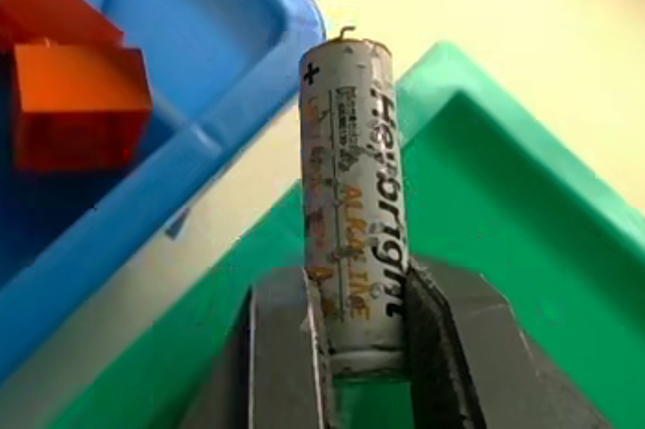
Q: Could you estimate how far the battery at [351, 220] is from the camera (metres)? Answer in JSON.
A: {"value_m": 0.095}
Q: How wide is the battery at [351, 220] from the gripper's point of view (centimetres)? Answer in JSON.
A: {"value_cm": 1.4}
